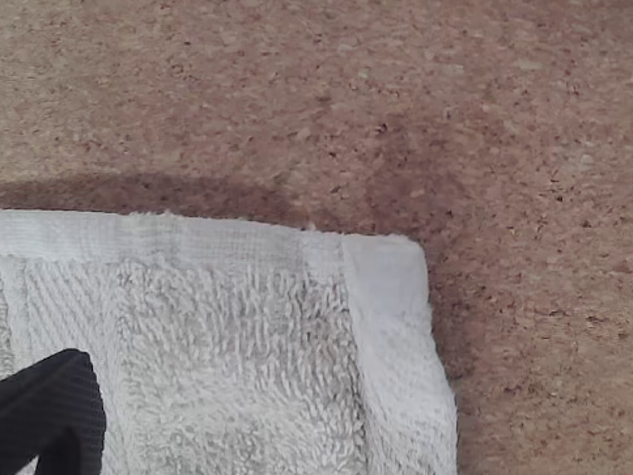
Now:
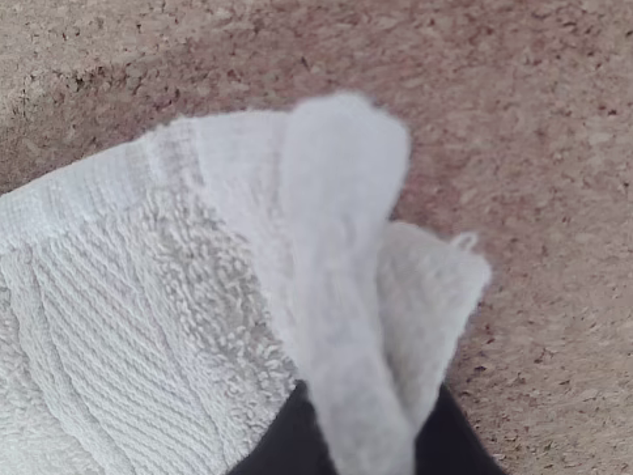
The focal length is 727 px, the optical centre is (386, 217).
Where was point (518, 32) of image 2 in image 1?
[571, 438]
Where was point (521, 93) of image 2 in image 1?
[558, 473]
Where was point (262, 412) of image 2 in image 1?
out of view
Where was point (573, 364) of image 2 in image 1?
out of view
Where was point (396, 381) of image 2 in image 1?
moved
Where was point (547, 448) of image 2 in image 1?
out of view
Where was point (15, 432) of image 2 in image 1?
out of view
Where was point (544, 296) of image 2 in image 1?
out of view
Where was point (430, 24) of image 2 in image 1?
[517, 424]
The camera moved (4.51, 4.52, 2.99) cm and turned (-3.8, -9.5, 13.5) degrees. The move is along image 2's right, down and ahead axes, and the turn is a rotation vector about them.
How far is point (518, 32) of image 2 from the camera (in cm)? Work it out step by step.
Match in image 1: (571, 438)
Lens distortion: too large to triangulate
Estimated depth ≈ 8.8 cm
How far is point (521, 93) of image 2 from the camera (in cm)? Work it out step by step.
Match in image 1: (558, 473)
Lens distortion: too large to triangulate
Estimated depth ≈ 9.1 cm
